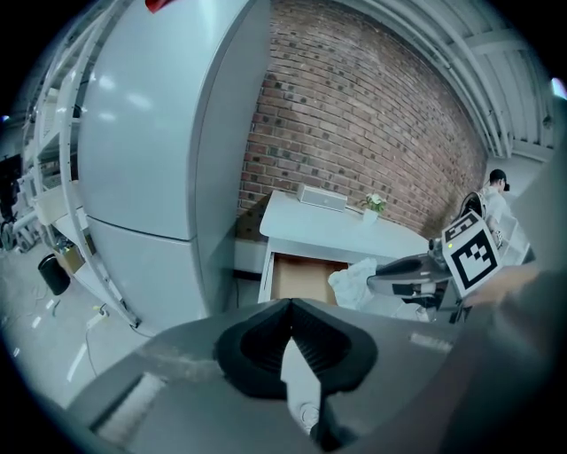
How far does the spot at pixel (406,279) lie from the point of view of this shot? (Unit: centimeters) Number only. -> 14.0
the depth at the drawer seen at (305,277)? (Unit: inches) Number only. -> 19.5
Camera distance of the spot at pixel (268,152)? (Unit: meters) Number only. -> 0.699
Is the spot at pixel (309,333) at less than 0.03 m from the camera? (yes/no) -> No.
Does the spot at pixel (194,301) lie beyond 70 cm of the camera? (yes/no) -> No.
